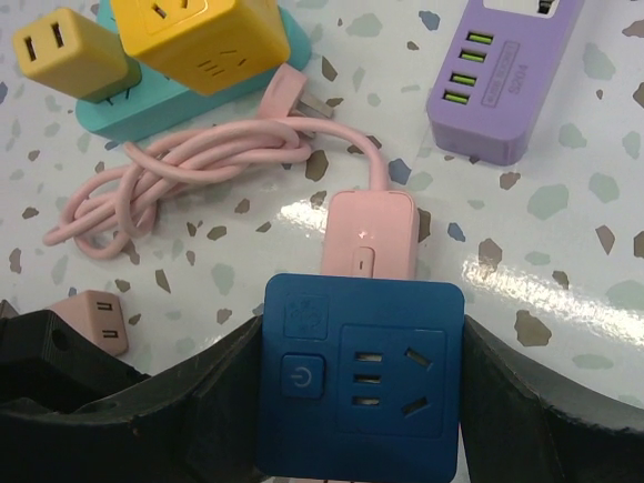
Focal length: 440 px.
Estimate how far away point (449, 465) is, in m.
0.12
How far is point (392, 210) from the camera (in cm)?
21.1
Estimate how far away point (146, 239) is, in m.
0.28
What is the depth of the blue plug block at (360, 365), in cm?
12.1
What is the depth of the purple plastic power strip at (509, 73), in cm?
21.0
